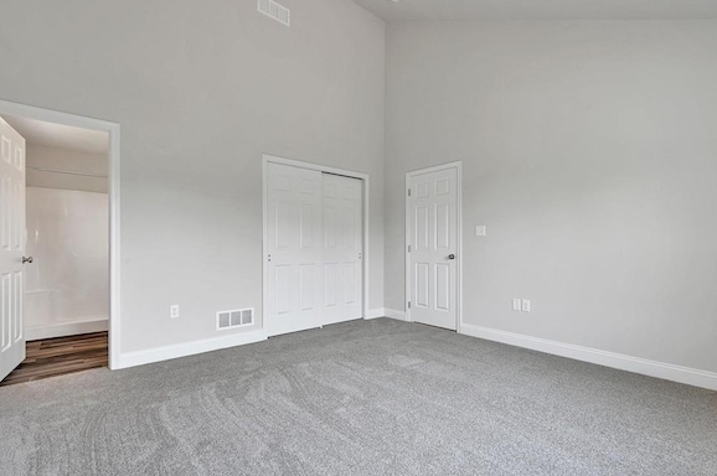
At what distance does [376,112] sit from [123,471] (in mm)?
4699

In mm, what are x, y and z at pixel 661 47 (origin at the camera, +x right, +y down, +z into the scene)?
(2411, -1511, 2874)

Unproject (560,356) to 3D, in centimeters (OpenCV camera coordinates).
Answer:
(188, 111, 336)

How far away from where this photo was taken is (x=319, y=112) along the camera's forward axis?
4.47 m

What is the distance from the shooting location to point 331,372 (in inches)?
114

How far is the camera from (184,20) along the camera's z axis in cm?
338

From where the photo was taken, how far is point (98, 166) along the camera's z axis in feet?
15.4

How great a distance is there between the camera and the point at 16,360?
3087 millimetres

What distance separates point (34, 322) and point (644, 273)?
6.18 metres

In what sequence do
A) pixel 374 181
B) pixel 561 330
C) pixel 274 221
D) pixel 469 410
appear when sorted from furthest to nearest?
pixel 374 181 → pixel 274 221 → pixel 561 330 → pixel 469 410

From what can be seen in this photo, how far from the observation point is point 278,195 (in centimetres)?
411

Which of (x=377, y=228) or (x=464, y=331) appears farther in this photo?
(x=377, y=228)

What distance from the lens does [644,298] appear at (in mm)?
2929

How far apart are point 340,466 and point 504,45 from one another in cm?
415

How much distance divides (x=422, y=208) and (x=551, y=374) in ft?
7.97

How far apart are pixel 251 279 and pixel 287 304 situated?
1.91ft

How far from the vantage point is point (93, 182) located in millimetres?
4633

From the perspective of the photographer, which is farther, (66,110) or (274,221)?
(274,221)

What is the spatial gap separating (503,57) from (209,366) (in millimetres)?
4206

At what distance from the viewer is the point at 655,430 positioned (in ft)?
6.57

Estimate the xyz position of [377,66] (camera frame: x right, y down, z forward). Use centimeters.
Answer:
(28, -243, 513)

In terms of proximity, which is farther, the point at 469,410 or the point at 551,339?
the point at 551,339

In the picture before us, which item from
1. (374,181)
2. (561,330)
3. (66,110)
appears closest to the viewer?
(66,110)
